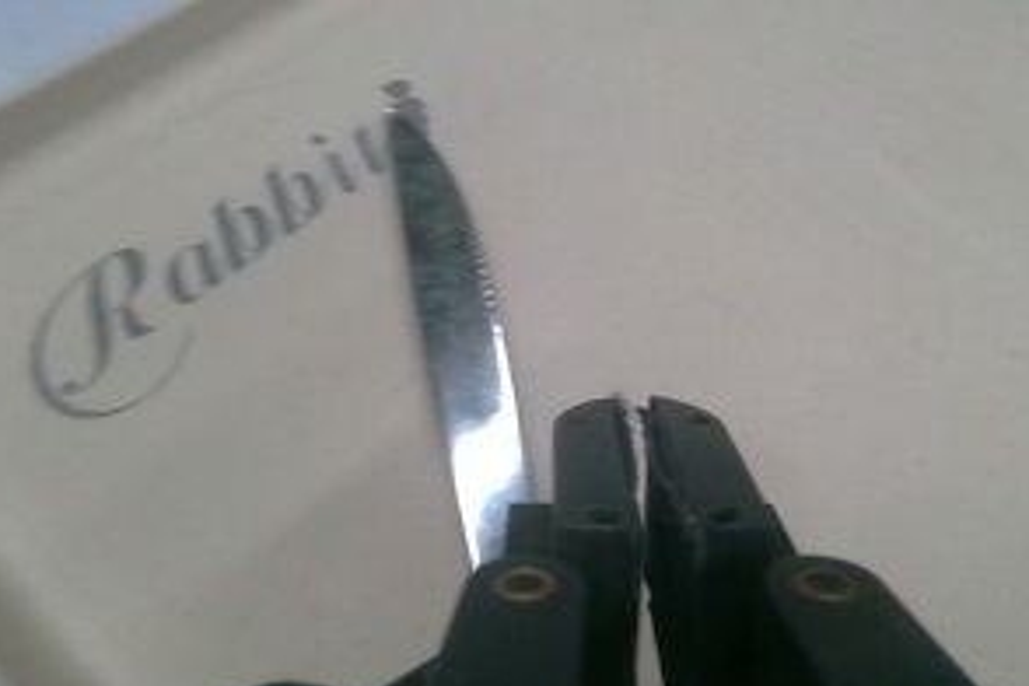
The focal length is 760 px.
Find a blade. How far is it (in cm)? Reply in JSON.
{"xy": [453, 316], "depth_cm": 15.5}
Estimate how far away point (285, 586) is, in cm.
13.1
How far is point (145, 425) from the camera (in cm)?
14.0
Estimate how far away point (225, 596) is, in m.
0.130
